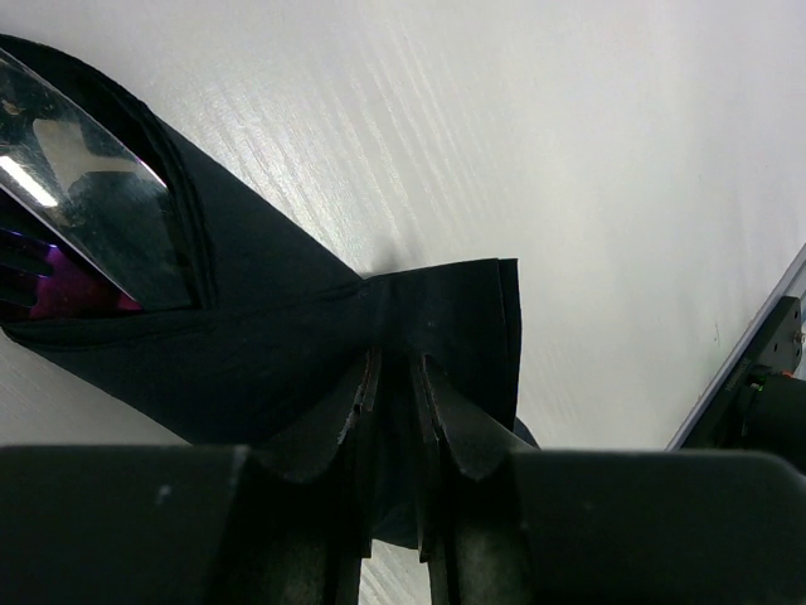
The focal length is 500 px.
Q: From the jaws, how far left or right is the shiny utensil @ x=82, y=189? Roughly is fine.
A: 6 cm left or so.
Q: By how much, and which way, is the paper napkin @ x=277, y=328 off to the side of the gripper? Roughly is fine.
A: Roughly 3 cm left for the paper napkin @ x=277, y=328.
